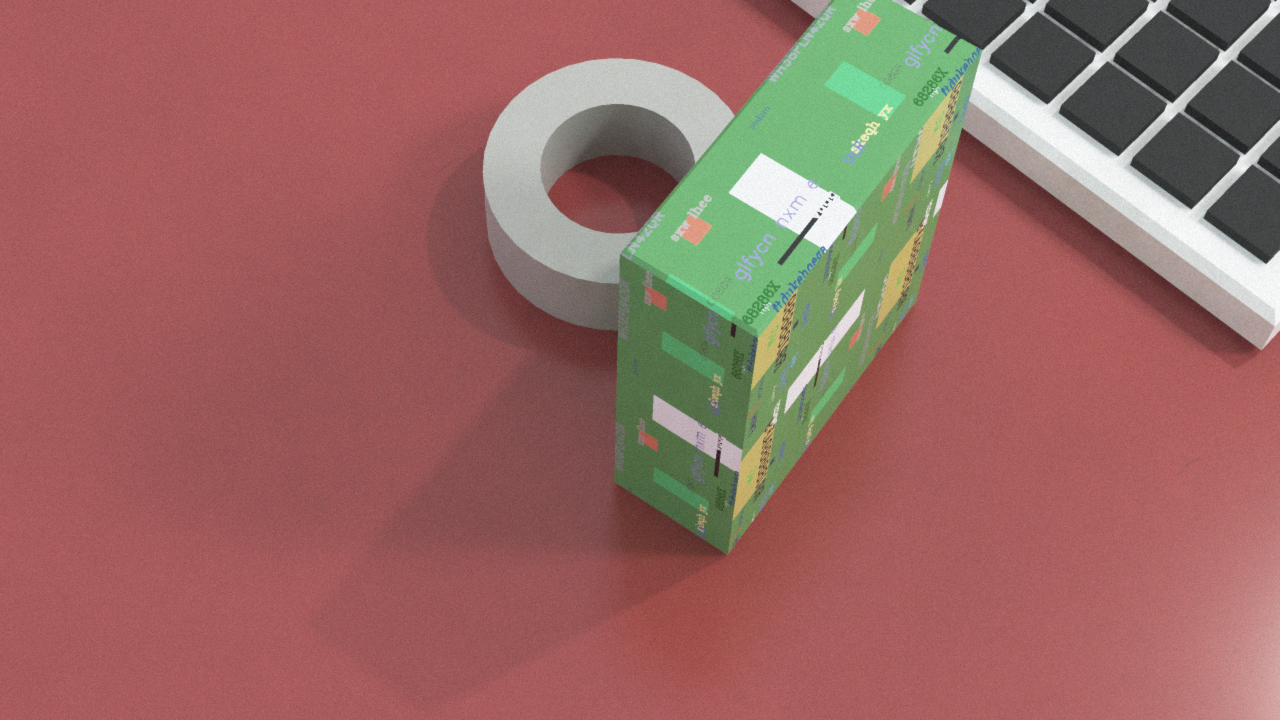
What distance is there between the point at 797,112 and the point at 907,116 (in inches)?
0.74

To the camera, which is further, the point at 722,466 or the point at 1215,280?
the point at 1215,280

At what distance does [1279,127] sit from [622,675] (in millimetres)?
183

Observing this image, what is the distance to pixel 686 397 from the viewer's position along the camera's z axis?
38.0 cm

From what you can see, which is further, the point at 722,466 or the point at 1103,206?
the point at 1103,206

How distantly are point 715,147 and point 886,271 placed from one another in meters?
0.059

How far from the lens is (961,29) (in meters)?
0.466

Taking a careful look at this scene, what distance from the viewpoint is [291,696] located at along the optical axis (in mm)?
408

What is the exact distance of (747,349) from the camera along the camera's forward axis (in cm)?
35.2

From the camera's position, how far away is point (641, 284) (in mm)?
357

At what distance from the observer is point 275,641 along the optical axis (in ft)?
1.356

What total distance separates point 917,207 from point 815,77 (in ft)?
0.136

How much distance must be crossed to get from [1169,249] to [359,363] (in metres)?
0.168

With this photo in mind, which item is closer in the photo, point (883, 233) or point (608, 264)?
point (883, 233)

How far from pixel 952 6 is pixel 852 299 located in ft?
0.339

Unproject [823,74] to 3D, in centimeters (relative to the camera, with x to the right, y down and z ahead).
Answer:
(3.2, -4.9, 37.1)

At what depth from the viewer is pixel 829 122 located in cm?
36.6

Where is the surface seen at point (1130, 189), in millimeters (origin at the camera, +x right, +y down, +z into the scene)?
(102, -36, 450)

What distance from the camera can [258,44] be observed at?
48.1cm

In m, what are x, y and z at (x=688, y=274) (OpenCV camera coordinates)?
(0.008, -0.014, 0.351)

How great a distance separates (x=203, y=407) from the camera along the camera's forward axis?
43.7cm
